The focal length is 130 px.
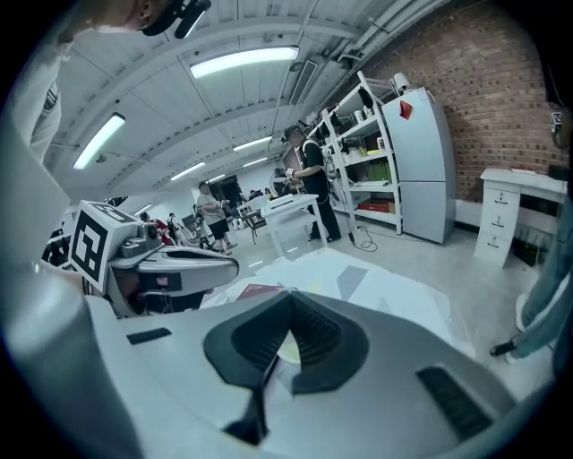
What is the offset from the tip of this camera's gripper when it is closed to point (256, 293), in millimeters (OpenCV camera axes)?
(-79, 111, 198)

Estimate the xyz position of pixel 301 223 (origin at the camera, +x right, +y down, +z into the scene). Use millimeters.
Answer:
(102, -30, 1405)

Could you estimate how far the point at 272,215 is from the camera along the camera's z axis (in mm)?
1307

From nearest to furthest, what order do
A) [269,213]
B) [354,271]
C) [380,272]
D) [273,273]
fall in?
[380,272], [354,271], [273,273], [269,213]

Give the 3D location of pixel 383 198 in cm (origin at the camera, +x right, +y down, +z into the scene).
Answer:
(163.0, -49.5, 209.6)

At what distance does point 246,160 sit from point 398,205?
16.357ft

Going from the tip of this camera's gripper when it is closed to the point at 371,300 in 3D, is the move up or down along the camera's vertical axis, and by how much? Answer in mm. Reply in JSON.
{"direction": "down", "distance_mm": 99}

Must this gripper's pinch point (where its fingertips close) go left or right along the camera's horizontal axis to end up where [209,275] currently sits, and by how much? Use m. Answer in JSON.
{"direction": "left", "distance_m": 0.081}

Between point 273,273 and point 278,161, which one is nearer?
point 273,273

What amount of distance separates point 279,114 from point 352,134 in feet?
7.893

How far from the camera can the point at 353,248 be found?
5.325ft

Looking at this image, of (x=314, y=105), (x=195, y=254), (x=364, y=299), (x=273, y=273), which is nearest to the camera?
(x=195, y=254)

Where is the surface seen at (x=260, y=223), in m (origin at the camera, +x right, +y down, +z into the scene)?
(-0.717, -0.067, 3.112)

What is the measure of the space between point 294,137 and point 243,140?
339.3cm

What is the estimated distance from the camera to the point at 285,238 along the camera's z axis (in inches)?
104.92

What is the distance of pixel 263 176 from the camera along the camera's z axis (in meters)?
4.860

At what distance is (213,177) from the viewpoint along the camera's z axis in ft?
15.281

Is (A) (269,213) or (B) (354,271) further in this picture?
(A) (269,213)

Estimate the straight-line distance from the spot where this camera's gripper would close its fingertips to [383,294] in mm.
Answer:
249

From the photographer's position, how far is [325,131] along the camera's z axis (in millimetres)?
2034

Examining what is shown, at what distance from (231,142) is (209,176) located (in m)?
1.770

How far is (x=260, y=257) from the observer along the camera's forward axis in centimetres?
233.7

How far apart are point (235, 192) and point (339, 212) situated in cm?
401.1

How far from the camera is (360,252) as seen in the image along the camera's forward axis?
1.507 m

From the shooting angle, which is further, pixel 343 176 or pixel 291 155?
pixel 291 155

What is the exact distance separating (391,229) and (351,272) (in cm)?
181.0

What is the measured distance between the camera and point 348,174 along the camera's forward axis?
201.4 centimetres
